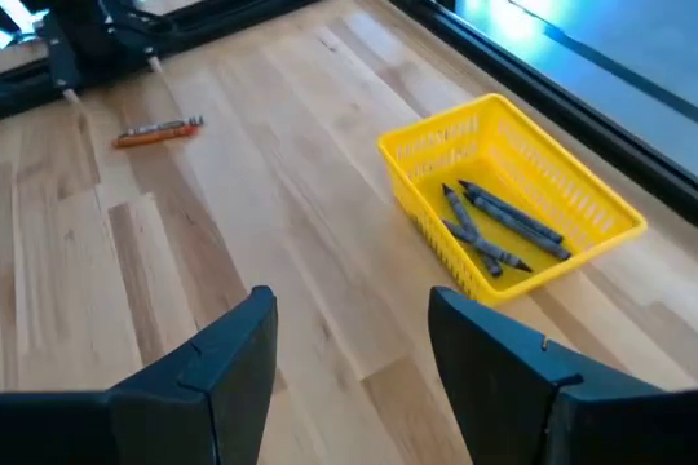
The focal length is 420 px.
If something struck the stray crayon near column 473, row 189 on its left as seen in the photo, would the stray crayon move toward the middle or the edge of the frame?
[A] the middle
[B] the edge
[B]
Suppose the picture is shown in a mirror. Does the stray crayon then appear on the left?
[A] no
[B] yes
[B]
